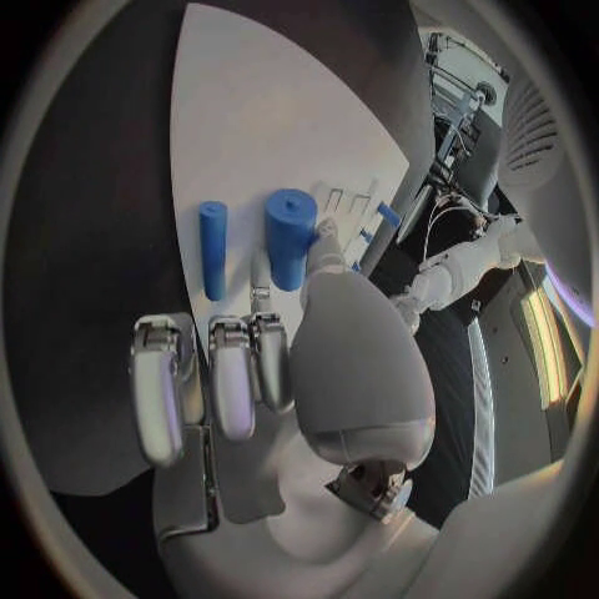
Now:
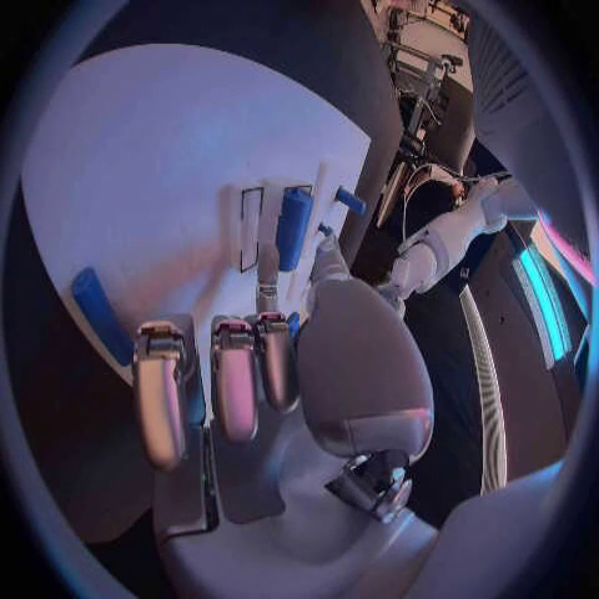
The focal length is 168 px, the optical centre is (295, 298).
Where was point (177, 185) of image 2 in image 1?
[290, 167]
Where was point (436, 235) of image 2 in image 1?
[454, 260]
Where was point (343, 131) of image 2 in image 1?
[393, 156]
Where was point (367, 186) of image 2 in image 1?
[399, 204]
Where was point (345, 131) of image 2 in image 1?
[394, 156]
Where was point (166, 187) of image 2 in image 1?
[282, 166]
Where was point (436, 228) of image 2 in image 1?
[455, 254]
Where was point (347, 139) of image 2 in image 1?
[394, 162]
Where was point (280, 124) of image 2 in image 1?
[357, 144]
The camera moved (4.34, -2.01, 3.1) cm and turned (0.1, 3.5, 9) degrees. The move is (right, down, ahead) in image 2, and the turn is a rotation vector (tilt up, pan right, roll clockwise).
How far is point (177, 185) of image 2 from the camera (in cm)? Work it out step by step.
Same point in image 1: (290, 167)
Lens distortion: too large to triangulate
Depth ≈ 7.1 cm
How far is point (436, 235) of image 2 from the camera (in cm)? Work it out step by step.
Same point in image 1: (454, 260)
Lens distortion: too large to triangulate
Depth ≈ 31.1 cm
